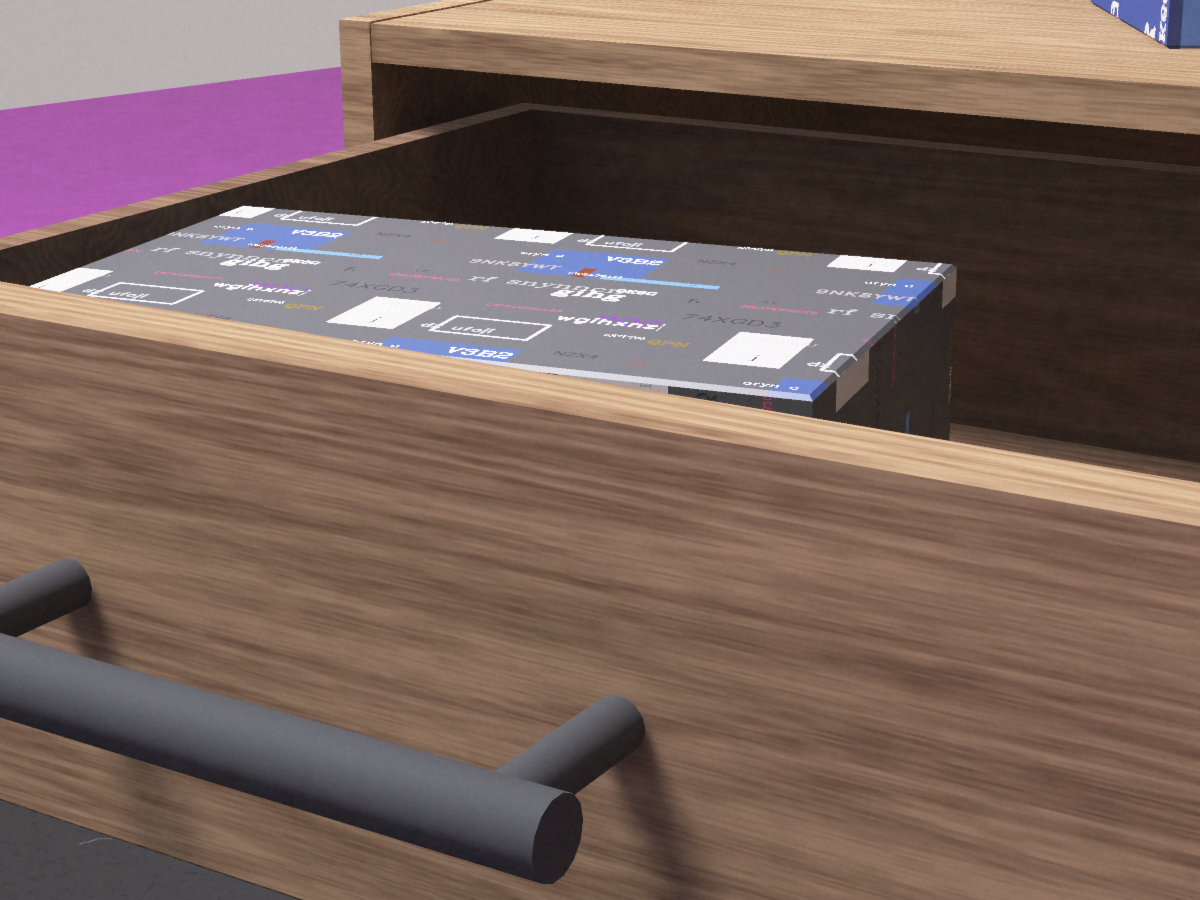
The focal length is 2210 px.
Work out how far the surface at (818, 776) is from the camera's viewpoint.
27.1 cm.
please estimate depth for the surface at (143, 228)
46.3 cm.
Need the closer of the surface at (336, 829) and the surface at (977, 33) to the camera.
The surface at (336, 829).
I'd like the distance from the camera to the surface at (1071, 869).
25.6 cm.
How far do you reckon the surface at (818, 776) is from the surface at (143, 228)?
24.4 cm.
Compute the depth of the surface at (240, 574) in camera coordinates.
31.4 cm.
